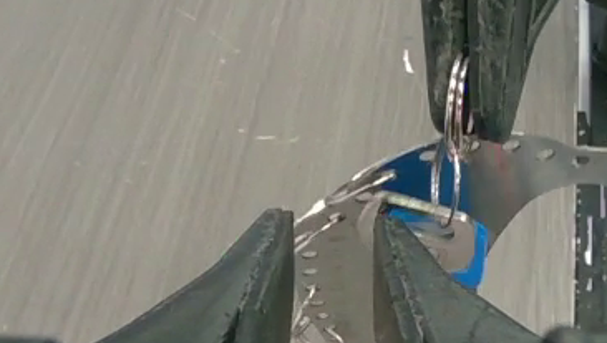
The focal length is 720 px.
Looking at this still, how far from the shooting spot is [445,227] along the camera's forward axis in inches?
5.98

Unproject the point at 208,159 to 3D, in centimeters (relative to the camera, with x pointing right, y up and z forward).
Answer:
(-8.3, 1.1, 64.1)

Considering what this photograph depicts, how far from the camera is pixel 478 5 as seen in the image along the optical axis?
129 millimetres

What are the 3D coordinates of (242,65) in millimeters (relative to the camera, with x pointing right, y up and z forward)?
(-57, 103, 692)

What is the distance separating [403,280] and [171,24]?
675 millimetres

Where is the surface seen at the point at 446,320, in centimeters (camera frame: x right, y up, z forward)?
(1.8, -1.8, 8.7)

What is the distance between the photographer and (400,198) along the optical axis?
153 mm

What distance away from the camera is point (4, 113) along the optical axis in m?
0.713

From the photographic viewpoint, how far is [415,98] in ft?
2.084

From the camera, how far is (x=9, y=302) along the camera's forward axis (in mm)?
601

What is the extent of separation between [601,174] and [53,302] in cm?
52.3

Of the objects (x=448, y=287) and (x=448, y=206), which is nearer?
(x=448, y=287)

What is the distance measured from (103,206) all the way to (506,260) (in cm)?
34.3

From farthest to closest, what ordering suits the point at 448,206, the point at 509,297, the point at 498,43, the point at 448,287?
1. the point at 509,297
2. the point at 448,206
3. the point at 498,43
4. the point at 448,287

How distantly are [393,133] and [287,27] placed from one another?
0.169 meters

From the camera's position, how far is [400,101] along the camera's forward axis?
637mm

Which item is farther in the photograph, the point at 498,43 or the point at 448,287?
the point at 498,43

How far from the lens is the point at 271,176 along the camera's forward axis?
24.38 inches

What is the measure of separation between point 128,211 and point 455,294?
1.832 feet

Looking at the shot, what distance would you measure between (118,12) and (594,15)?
1.567 feet

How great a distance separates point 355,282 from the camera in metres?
0.171

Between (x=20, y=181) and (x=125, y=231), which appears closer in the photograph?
(x=125, y=231)

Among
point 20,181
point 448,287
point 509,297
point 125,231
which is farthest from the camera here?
point 20,181
